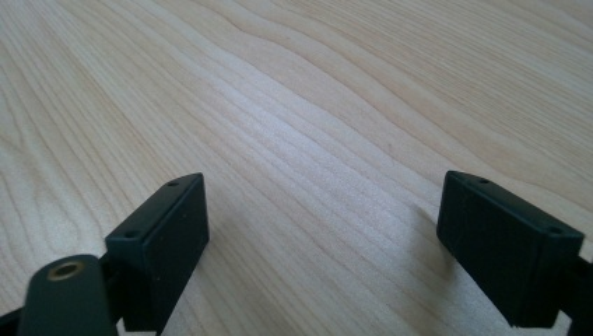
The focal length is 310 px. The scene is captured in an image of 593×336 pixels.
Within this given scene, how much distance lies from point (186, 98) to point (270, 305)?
9.1 cm

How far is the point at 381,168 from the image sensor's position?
0.115 m

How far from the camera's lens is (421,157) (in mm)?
117

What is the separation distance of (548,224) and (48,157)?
0.159m

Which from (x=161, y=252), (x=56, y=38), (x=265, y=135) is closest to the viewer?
(x=161, y=252)

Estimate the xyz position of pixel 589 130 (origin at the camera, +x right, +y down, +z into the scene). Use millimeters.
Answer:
(119, -15, 123)

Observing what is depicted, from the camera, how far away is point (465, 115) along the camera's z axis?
12.7cm

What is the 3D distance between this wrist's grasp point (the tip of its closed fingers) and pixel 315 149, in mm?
15

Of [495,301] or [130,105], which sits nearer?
[495,301]

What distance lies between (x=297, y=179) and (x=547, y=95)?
0.117 m

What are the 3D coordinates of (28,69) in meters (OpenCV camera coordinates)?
(-0.125, -0.046, 0.141)

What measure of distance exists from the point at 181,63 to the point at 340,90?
0.076m

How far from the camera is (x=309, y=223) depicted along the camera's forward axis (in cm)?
10.5

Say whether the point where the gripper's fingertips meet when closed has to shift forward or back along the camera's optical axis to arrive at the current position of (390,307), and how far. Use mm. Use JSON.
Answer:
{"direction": "back", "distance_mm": 21}

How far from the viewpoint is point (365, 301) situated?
92 millimetres

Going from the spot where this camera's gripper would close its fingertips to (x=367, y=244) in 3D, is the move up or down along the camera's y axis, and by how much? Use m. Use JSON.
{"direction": "down", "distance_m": 0.019}

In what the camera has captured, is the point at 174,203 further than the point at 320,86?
No

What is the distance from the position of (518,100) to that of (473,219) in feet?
0.283

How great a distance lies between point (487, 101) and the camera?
13.1 cm

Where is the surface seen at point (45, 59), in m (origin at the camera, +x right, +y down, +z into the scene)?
(-0.120, -0.052, 0.144)

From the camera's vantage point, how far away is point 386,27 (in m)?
0.155

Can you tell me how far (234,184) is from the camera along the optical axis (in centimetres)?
11.2

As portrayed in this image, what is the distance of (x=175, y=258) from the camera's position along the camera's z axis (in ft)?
0.222

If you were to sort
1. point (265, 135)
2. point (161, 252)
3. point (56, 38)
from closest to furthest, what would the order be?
point (161, 252) < point (265, 135) < point (56, 38)

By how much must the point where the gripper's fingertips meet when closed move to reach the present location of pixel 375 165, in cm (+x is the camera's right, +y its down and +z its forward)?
(2.1, -0.7, 0.3)

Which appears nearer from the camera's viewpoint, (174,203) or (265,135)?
(174,203)

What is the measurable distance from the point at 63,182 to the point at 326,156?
99 millimetres
